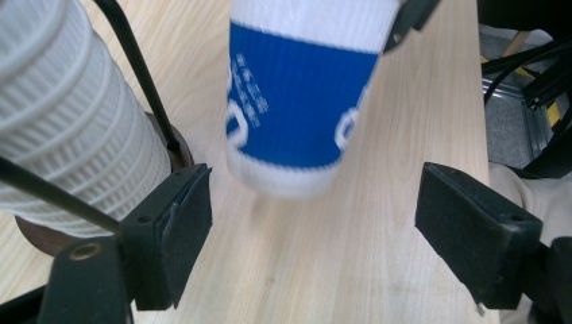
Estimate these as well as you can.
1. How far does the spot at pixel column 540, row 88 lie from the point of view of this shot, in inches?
Roughly 48.3 inches from the viewpoint.
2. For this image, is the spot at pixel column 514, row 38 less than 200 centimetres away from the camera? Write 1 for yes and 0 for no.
1
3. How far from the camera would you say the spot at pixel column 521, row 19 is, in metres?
Estimated at 1.231 metres.
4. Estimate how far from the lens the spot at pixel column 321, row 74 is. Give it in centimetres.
I'd say 10.5 centimetres.
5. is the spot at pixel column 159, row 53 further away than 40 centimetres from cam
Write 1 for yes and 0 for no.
0
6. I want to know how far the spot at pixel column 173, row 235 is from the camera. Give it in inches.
About 2.8 inches from the camera.
